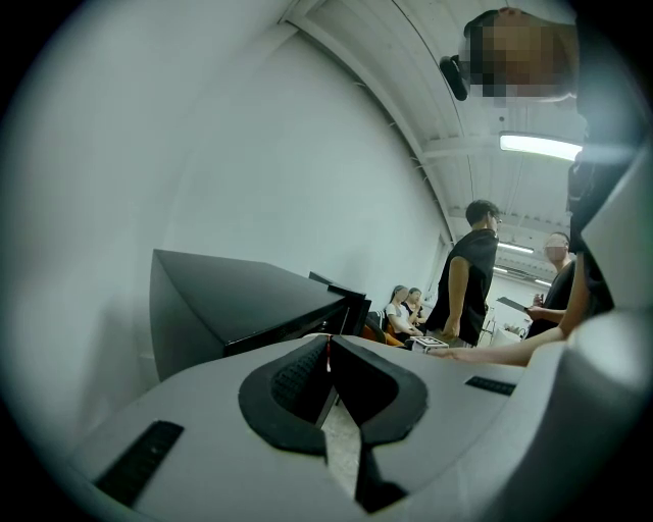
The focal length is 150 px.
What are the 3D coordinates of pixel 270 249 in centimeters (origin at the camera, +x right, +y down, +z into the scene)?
(-30.4, -6.2, 81.6)

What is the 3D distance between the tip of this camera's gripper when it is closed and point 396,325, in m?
1.88

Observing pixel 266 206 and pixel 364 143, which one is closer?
pixel 266 206

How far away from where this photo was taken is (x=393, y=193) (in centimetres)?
137.1

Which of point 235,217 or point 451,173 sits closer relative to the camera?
point 235,217

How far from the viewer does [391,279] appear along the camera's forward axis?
1.72 meters

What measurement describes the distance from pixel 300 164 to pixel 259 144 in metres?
0.25

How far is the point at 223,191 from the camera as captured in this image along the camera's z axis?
0.59 meters

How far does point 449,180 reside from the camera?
1.84m

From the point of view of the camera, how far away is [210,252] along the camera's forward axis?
24.87 inches

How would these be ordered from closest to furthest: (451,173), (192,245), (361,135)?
(192,245), (361,135), (451,173)

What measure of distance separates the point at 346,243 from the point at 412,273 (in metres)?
1.49

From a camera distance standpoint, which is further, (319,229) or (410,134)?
(410,134)

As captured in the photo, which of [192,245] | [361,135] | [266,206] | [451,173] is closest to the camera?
[192,245]

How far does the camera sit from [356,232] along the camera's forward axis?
1.19 meters

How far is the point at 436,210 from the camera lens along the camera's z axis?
218.8 cm

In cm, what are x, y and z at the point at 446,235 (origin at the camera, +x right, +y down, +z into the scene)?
(240.5, -51.2, 261.7)

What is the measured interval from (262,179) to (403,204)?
1448mm

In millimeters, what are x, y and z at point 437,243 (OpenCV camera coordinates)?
(2047, -321, 2484)

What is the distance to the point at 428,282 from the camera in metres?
2.68

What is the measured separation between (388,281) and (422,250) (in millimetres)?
971

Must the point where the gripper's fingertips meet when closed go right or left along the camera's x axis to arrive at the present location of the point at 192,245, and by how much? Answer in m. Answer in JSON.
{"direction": "left", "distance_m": 0.614}

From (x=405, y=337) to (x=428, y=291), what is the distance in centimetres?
162.0

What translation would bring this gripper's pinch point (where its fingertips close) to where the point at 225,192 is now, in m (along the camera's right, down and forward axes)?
(-0.468, -0.368, 0.492)

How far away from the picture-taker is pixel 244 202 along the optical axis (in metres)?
0.67

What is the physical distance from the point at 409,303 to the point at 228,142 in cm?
234.0

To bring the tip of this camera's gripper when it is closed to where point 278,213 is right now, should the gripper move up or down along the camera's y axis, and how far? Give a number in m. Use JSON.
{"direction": "up", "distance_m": 0.306}
